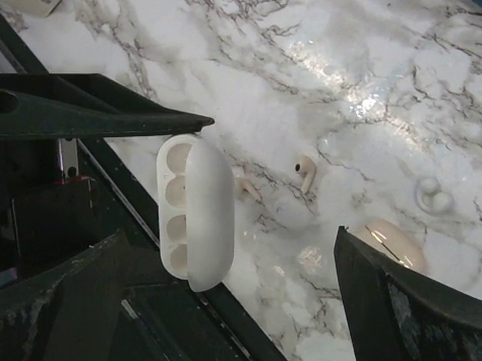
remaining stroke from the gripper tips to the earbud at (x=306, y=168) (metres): 0.145
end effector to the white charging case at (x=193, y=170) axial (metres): 0.031
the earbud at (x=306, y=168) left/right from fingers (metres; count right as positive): +0.057
